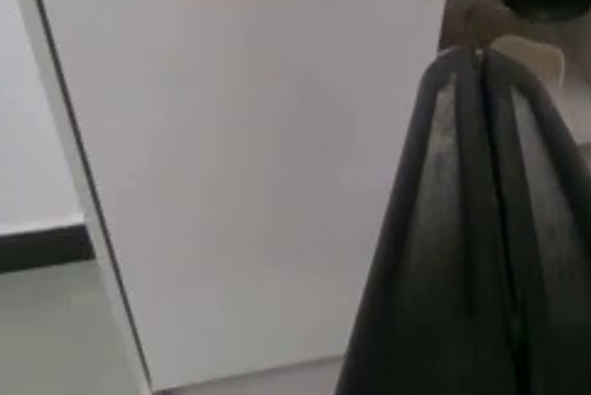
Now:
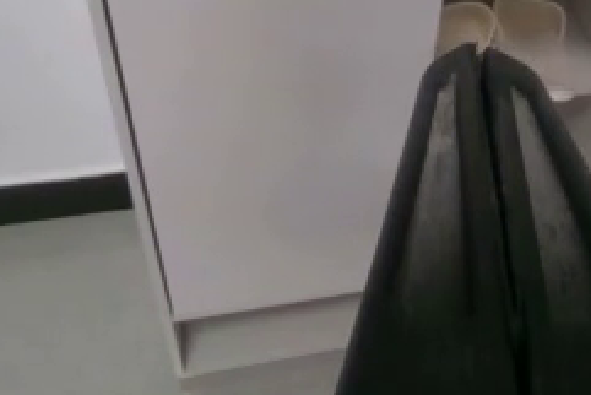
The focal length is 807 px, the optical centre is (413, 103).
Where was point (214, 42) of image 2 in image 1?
[185, 116]
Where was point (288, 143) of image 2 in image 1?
[270, 213]
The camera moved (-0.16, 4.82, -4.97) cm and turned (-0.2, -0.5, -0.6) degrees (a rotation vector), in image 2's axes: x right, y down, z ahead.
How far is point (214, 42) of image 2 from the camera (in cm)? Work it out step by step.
In image 1: (185, 116)
Lens distortion: small
With the camera's turn undone = (185, 116) rotated by (0.2, 0.5, 0.6) degrees = (192, 111)
Disparity in y = 111 − 42 = 69 px
Pixels from centre = 111 − 103 = 8 px
Depth = (focal length × move down − pixels from centre × move ahead) / disparity = (807 × 4.82 − 8 × (-4.97)) / 69 = (3889.74 − (-39.76)) / 69 = 3929.5 / 69 = 56.9 cm
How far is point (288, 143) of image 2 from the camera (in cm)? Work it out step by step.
In image 1: (270, 213)
Lens distortion: small
With the camera's turn undone = (270, 213) rotated by (0.2, 0.5, 0.6) degrees = (276, 209)
Disparity in y = 209 − 143 = 66 px
Pixels from centre = 209 − 103 = 106 px
Depth = (focal length × move down − pixels from centre × move ahead) / disparity = (807 × 4.82 − 106 × (-4.97)) / 66 = (3889.74 − (-526.82)) / 66 = 4416.56 / 66 = 66.9 cm
